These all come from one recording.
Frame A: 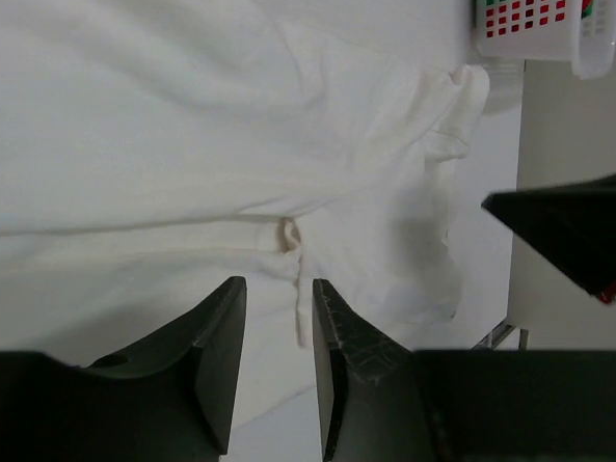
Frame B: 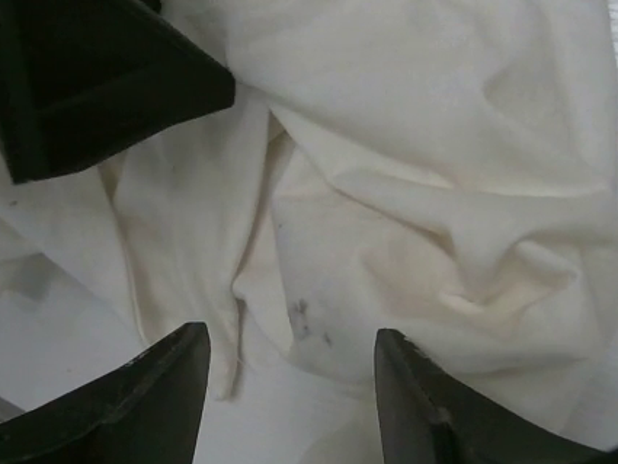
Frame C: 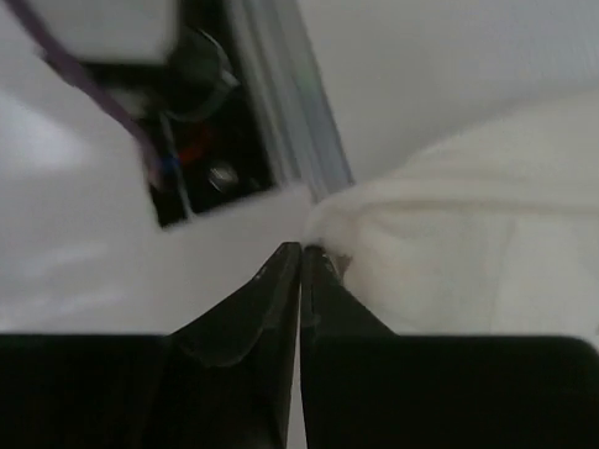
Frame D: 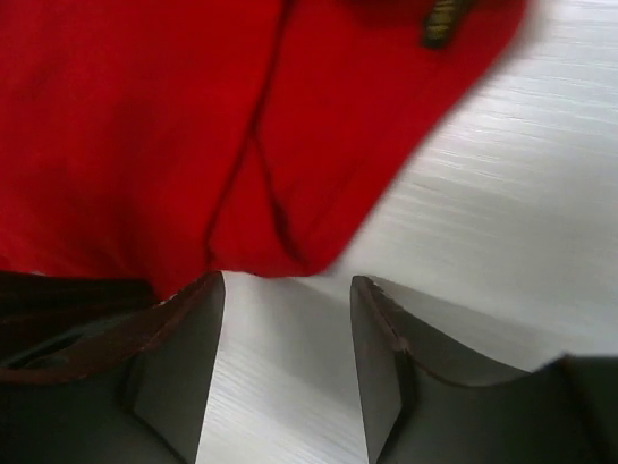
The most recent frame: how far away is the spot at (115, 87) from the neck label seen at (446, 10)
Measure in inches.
5 inches
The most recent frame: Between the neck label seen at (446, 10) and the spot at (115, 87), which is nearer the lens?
the neck label seen at (446, 10)
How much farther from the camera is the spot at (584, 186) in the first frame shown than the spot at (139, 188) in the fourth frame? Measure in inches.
3 inches
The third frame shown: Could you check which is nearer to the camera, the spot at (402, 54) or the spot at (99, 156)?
the spot at (402, 54)
